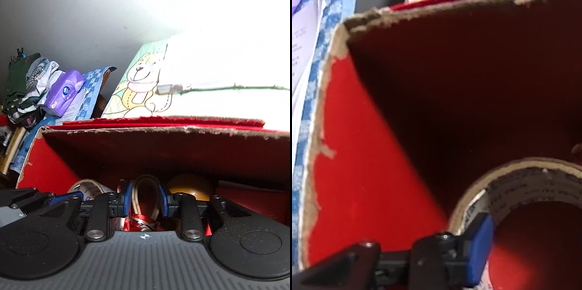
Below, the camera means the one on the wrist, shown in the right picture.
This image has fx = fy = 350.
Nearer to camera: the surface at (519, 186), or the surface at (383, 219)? surface at (383, 219)
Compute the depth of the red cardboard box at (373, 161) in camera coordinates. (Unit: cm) 14.5
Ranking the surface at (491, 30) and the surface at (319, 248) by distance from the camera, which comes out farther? surface at (491, 30)
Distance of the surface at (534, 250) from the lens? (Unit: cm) 19.3
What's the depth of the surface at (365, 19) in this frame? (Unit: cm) 12.7
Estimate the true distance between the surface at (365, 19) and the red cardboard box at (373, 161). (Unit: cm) 5.7
